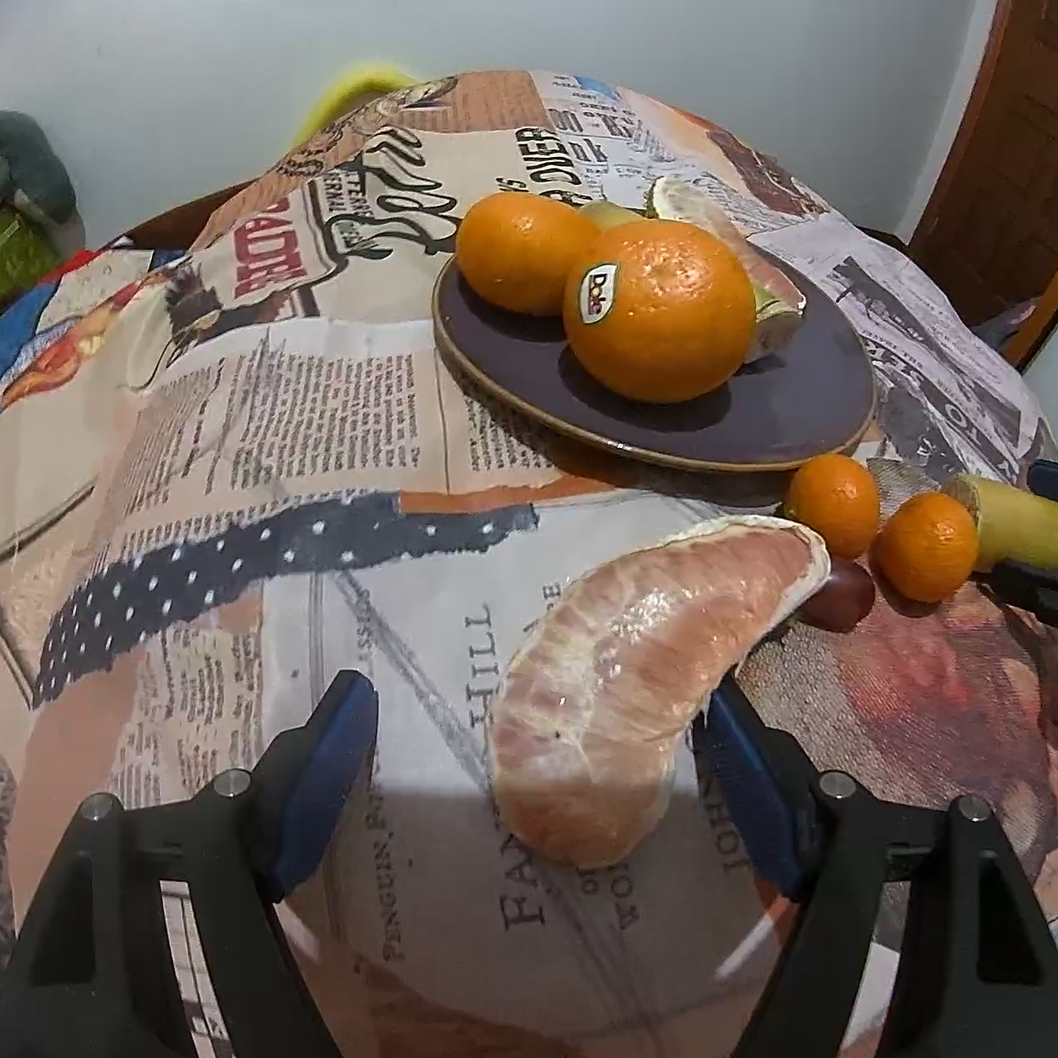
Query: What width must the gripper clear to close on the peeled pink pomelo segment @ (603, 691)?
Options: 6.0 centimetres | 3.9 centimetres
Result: 3.9 centimetres
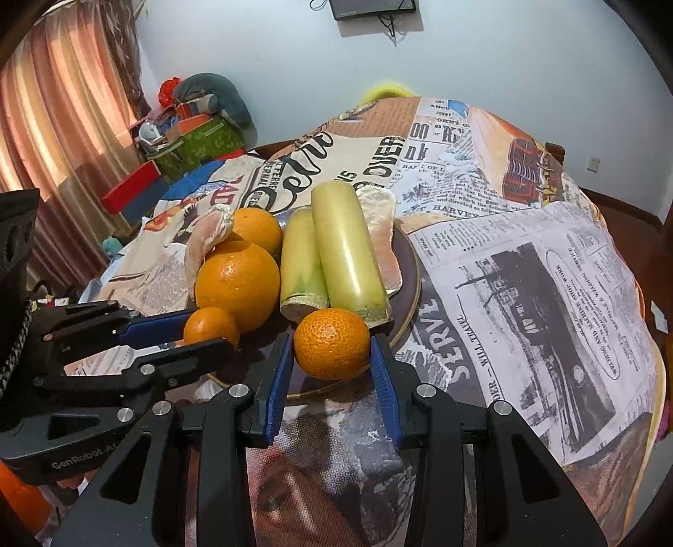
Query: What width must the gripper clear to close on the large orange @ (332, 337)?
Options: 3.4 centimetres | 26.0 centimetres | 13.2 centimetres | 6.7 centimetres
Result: 3.4 centimetres
